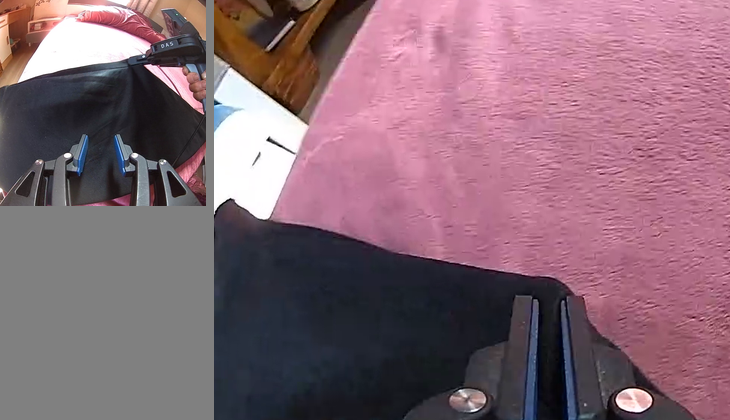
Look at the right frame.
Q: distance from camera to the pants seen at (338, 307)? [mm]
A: 215 millimetres
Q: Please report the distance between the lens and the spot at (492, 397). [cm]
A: 8.1 centimetres
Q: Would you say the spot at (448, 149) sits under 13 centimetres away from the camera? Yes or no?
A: no
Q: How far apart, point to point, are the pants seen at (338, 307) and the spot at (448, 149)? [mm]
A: 93 millimetres
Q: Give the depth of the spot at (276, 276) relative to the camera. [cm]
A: 24.4 centimetres
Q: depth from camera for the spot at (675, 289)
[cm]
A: 14.5 centimetres
